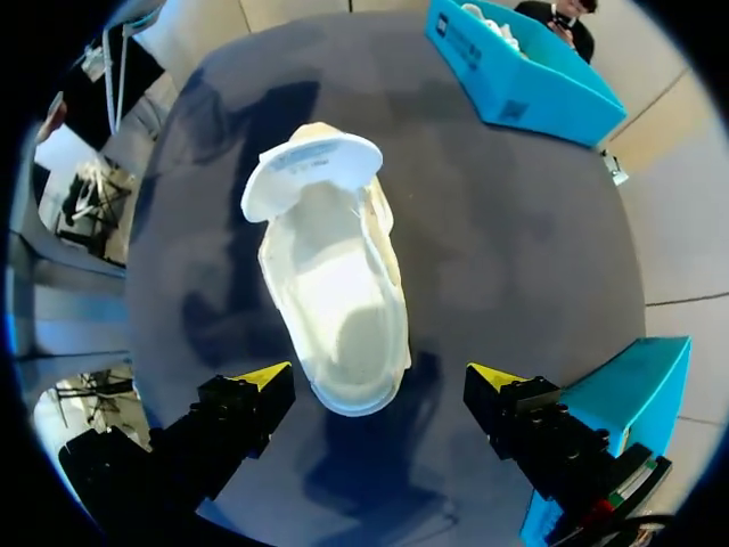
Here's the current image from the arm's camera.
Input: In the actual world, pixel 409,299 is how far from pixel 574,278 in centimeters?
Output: roughly 24.6 cm
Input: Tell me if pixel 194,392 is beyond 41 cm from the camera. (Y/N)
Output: N
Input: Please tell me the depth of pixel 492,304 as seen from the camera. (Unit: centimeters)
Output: roughly 25.1 cm
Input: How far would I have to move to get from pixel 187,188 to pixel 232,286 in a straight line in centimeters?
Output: roughly 19.7 cm
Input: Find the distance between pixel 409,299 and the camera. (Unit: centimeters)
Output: roughly 24.9 cm
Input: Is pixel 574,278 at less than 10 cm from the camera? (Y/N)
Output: N
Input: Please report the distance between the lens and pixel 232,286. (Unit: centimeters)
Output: roughly 24.5 cm
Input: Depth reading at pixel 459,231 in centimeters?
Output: roughly 26.1 cm
